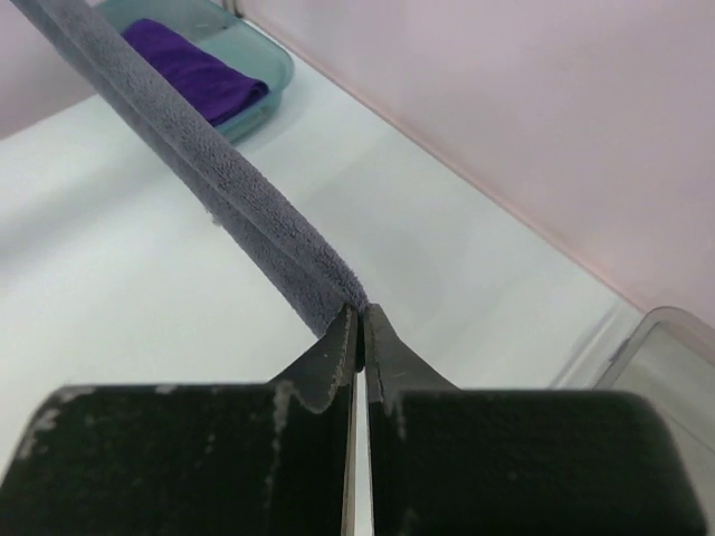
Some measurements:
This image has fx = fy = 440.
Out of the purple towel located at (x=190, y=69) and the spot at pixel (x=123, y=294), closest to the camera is the spot at pixel (x=123, y=294).
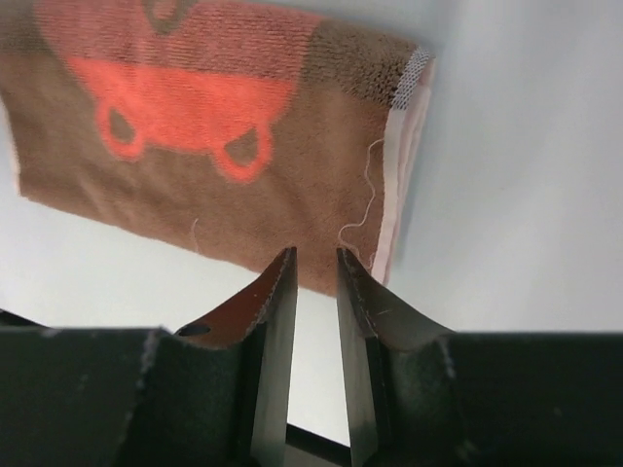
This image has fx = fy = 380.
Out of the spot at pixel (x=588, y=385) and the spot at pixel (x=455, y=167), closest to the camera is the spot at pixel (x=588, y=385).
